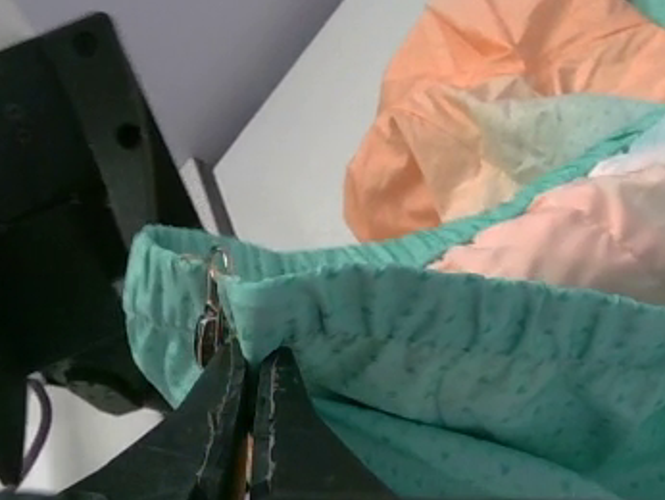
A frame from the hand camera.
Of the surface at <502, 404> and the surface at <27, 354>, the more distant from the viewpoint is the surface at <27, 354>.
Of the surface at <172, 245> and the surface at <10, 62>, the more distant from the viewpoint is the surface at <10, 62>.
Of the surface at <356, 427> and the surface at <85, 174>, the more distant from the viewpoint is the surface at <85, 174>.
